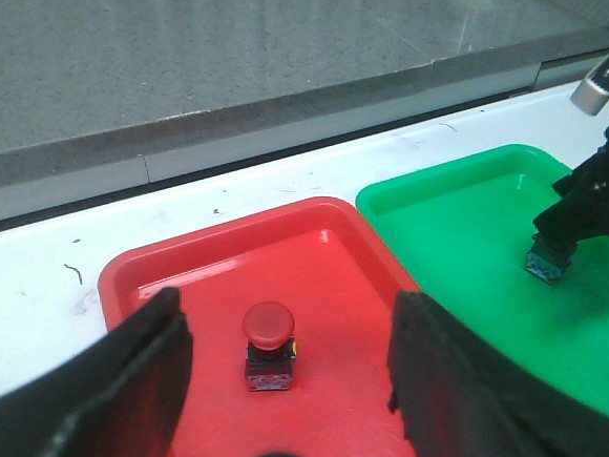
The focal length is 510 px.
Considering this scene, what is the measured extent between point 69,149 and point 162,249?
0.464ft

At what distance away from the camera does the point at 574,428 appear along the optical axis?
0.07 meters

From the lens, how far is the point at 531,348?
1.517 feet

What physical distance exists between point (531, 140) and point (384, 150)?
0.663ft

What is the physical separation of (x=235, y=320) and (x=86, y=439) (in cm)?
40.5

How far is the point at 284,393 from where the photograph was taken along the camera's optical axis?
42.2 cm

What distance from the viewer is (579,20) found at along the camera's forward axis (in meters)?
0.75

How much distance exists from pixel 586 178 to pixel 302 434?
295mm

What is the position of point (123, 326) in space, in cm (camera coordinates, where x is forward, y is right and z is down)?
(9.4, -3.3, 1.8)

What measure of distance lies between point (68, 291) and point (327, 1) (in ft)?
1.83

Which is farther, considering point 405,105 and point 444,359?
point 405,105

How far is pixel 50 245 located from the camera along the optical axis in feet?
1.74

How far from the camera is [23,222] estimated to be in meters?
0.55

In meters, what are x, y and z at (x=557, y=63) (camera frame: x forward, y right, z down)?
(0.777, 0.380, -0.248)

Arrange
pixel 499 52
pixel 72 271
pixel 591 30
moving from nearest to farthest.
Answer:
pixel 72 271 < pixel 499 52 < pixel 591 30

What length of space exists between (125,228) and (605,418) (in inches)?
21.08

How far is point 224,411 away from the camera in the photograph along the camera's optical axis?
410mm

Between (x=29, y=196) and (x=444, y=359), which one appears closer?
(x=444, y=359)

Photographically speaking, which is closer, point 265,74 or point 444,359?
point 444,359

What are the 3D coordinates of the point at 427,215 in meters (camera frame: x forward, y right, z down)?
(0.580, 0.138, -0.014)

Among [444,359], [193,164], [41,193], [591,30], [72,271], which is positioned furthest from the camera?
[591,30]

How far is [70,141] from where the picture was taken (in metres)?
0.51

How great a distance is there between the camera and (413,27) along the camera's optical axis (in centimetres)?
71.7
